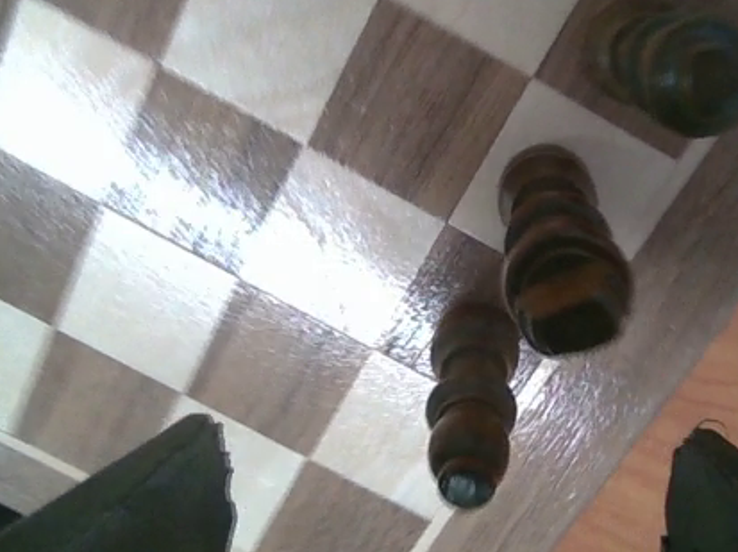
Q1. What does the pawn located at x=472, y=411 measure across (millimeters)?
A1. Around 14 millimeters, I'd say.

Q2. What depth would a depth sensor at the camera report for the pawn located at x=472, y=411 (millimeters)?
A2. I'd estimate 106 millimeters.

